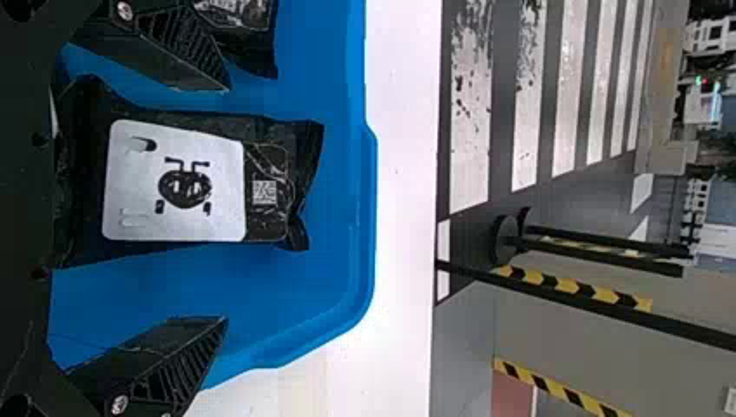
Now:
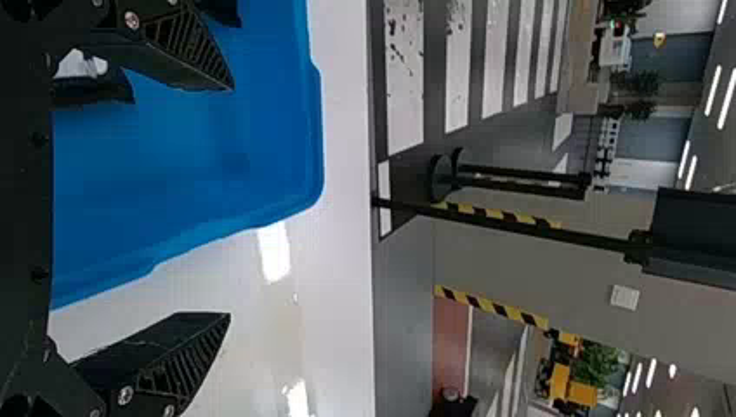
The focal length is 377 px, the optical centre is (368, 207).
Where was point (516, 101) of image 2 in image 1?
[590, 159]
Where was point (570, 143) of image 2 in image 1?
[650, 205]
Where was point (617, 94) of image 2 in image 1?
[705, 153]
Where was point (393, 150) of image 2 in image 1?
[454, 208]
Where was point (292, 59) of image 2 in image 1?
[340, 121]
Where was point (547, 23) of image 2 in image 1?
[624, 79]
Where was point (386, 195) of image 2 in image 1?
[445, 256]
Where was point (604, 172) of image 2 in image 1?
[693, 239]
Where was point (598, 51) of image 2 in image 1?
[682, 108]
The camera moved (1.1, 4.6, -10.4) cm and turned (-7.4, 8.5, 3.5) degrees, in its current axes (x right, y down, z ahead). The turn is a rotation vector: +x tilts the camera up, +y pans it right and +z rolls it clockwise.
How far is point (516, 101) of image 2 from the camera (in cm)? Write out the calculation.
Same point in image 1: (590, 159)
Lens distortion: small
Corrected for the turn = (590, 159) rotated by (7.4, -8.5, -3.5) degrees = (520, 102)
Shift in x = 520 - 516 = 4 px, too small to triangulate
Estimated depth ~ 392.2 cm
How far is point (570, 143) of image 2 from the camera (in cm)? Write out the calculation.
Same point in image 1: (650, 205)
Lens distortion: small
Corrected for the turn = (650, 205) rotated by (7.4, -8.5, -3.5) degrees = (572, 144)
Shift in x = 572 - 570 = 2 px, too small to triangulate
Estimated depth ~ 761.8 cm
